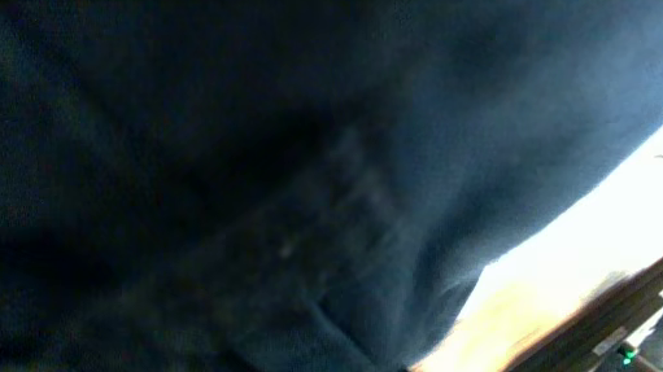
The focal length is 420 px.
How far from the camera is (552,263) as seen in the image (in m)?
0.22

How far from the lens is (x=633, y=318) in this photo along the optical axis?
0.33 meters

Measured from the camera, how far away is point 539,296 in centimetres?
23.3

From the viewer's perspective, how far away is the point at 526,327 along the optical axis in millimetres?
249

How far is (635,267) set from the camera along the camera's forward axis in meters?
0.33

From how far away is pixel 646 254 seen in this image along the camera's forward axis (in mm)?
324

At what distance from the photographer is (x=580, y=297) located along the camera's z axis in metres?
0.28

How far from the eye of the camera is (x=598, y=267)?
0.899ft

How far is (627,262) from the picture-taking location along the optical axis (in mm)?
306
